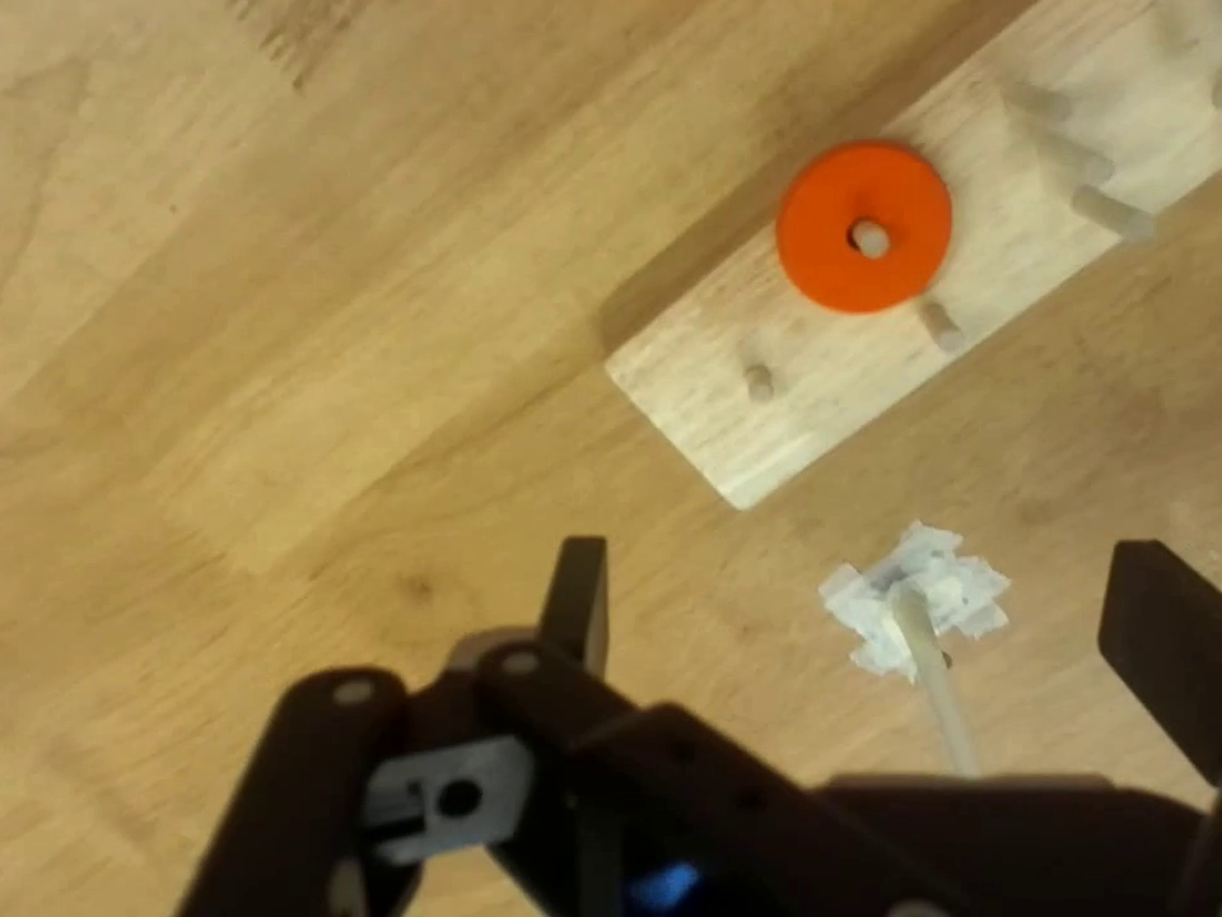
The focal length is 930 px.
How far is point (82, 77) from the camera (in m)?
0.21
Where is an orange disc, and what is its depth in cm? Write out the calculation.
Pixel: (871, 182)
Opposite edges: (777, 227), (950, 227)
Apparent span = 950 - 777 = 173 px
Real span ≈ 3.7 cm
Distance = focal length * real span / apparent span = 930 * 3.7 / 173 = 19.9 cm
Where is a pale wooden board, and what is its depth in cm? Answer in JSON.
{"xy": [1130, 55], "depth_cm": 19.4}
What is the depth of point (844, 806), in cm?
8.8
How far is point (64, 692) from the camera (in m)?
0.29
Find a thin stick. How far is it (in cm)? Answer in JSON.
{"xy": [910, 613], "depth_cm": 26.3}
